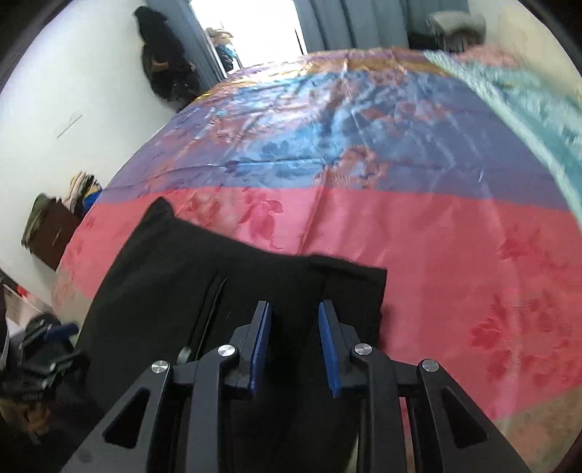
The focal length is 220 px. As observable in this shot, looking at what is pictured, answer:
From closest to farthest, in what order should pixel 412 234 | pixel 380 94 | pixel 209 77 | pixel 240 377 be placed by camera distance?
pixel 240 377 → pixel 412 234 → pixel 380 94 → pixel 209 77

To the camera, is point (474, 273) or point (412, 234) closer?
point (474, 273)

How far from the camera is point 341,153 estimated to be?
31.5cm

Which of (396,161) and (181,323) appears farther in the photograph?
(396,161)

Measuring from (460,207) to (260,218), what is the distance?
245mm

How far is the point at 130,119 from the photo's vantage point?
1500 millimetres

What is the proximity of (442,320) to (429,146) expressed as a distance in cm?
28.3

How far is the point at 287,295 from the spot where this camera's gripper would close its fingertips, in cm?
1.1

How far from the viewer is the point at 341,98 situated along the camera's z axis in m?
0.452

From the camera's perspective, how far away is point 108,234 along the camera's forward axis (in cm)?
38.8

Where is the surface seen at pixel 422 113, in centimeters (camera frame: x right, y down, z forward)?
(27.3, -28.9, 35.1)

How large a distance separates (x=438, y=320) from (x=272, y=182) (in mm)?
268

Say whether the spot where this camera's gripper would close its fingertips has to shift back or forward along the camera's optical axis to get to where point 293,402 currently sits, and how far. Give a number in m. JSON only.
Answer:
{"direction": "back", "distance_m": 0.027}

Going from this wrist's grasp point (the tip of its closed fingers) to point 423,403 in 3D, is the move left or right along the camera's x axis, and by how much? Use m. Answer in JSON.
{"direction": "right", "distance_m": 0.041}

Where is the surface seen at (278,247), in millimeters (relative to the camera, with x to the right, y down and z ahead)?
(-16, -2, 234)

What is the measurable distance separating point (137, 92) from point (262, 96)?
208.5 cm

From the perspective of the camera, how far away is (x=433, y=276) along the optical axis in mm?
174

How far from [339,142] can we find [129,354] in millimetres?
398

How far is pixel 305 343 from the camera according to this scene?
11.9cm

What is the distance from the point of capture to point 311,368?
0.365 feet

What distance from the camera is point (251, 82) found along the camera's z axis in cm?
79.7

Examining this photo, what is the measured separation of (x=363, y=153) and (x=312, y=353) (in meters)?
0.293

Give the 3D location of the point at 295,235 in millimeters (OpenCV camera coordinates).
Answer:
(1, -15, 239)

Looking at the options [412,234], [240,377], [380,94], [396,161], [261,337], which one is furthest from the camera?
[380,94]

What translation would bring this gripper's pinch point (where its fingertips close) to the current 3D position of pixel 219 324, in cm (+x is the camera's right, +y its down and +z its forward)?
(-5.0, 1.3, 0.6)

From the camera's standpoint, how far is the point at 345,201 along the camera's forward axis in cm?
25.6

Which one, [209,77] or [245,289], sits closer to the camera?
[245,289]
